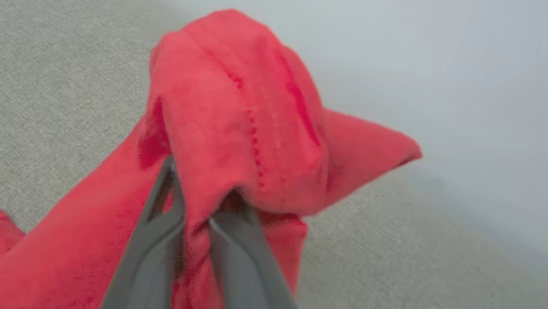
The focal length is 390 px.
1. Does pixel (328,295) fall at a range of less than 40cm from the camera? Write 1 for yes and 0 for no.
1
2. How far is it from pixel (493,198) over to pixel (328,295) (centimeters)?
Straight line: 31.4cm.
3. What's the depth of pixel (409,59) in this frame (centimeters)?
Around 46.6cm.
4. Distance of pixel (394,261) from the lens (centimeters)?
Pixel (394,261) sits about 31.7cm away.
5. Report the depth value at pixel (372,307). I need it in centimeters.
28.5cm or so.
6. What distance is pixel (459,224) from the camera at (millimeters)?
I'd say 373mm.
